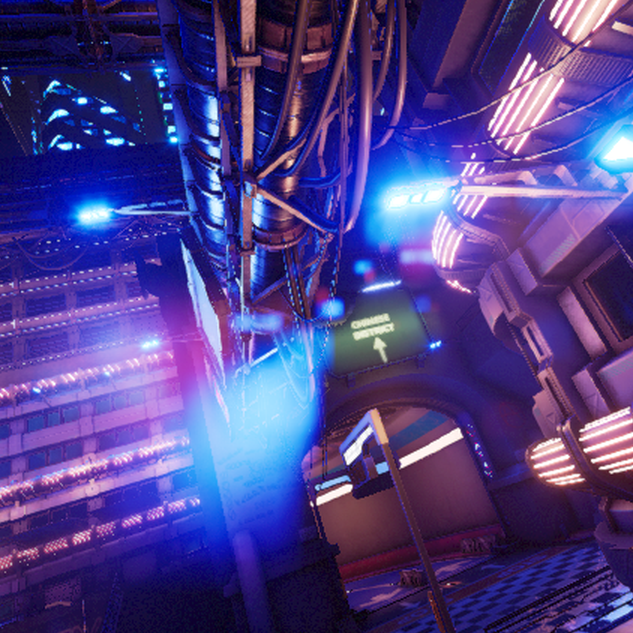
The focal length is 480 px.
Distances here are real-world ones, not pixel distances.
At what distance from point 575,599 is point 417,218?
25393 millimetres

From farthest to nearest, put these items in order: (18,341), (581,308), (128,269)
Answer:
(128,269) → (18,341) → (581,308)

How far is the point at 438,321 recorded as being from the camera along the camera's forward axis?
34.1 meters

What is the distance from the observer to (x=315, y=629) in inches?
988

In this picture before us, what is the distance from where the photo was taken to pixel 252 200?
411 inches

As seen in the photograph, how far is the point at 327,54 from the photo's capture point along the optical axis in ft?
23.2

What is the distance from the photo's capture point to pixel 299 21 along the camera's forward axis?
5326mm

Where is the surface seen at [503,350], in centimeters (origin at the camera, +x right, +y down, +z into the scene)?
(1140, 197, 2857)

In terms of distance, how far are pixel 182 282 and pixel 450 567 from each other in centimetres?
2697

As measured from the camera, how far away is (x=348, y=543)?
5216 centimetres

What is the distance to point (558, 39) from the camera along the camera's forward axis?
5590 mm

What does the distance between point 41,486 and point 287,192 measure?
37777mm

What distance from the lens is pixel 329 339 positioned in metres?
31.8

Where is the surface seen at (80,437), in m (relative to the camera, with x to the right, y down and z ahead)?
(-18.71, 9.47, 40.64)

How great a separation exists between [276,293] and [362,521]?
43.4 m

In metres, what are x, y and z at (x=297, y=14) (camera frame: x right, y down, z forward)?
(-0.20, -3.44, 5.25)

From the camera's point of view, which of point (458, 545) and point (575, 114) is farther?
point (458, 545)

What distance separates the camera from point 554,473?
7.94m

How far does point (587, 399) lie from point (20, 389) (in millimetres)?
45537

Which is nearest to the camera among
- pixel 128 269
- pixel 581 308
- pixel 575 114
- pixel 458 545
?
pixel 575 114

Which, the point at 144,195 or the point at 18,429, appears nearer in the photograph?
the point at 18,429

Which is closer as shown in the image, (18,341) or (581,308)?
(581,308)

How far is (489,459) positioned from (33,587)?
3295 centimetres
